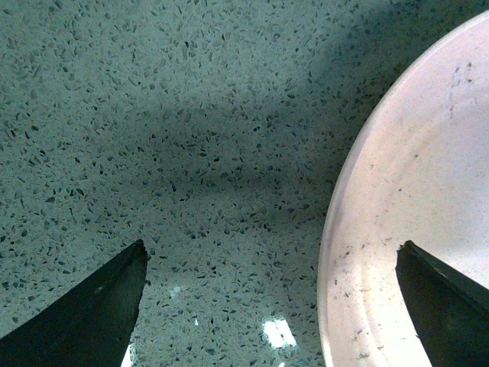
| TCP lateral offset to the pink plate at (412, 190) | right: 2.6 inches |
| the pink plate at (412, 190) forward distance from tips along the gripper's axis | 1.6 inches |
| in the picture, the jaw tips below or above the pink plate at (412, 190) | below |
